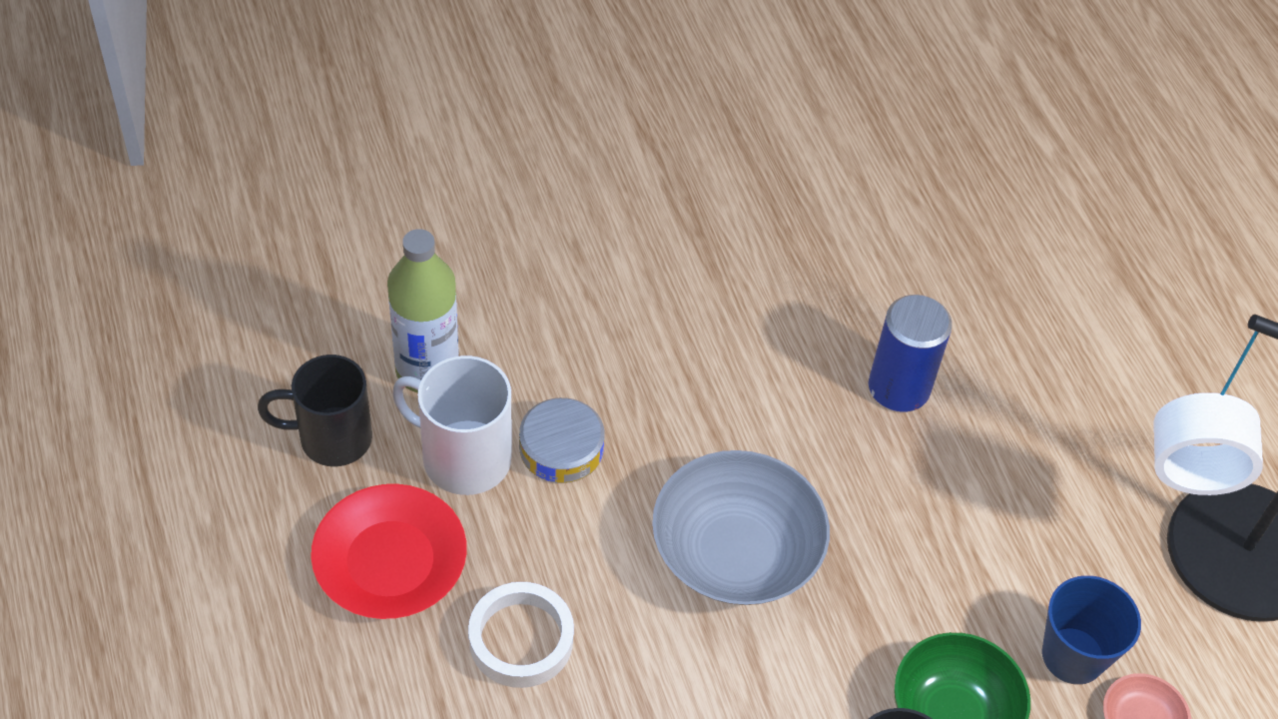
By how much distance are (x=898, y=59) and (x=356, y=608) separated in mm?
961

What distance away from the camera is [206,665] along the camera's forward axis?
1.674 meters

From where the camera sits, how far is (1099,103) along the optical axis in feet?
7.086

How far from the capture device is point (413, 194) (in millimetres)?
2019

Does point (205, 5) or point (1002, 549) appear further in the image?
point (205, 5)

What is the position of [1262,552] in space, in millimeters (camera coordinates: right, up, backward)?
(615, -191, -1791)

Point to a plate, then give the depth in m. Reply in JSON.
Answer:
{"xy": [388, 551], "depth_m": 1.749}

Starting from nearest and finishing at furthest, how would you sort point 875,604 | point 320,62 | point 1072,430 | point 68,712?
point 68,712, point 875,604, point 1072,430, point 320,62

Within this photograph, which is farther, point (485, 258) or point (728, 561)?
point (485, 258)

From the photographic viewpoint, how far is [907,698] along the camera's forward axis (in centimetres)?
167.8

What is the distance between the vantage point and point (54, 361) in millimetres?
1861

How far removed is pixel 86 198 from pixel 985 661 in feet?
3.538

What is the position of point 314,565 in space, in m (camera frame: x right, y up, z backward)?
(-0.308, -0.195, -1.717)

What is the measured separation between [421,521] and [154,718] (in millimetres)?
308

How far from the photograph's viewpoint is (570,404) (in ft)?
5.981

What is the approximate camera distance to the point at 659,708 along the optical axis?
167.3 cm

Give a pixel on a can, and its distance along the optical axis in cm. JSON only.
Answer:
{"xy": [561, 440], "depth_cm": 179.7}

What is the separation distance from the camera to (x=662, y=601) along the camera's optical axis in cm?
173.8

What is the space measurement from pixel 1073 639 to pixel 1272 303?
0.506m
